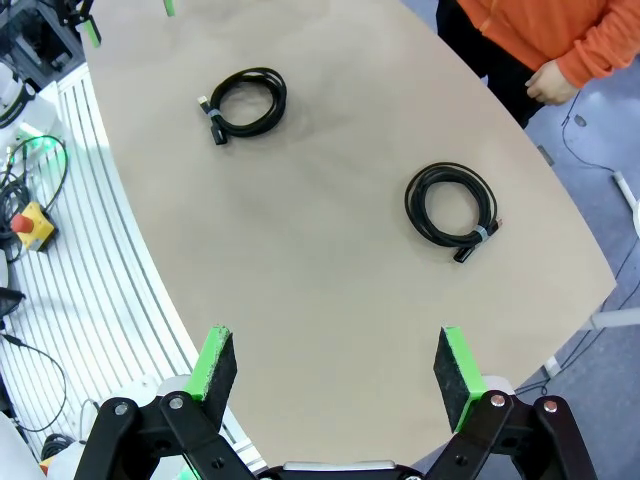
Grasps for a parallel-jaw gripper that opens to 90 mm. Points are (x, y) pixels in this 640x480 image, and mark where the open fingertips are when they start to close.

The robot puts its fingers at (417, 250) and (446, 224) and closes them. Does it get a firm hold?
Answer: Yes

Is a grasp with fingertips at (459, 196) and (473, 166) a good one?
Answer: Yes

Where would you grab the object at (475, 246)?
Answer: [[468, 214], [483, 256]]

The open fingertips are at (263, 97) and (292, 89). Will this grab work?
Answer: Yes

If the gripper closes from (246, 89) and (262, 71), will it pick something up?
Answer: Yes

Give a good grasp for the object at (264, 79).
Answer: [[263, 100], [292, 91]]

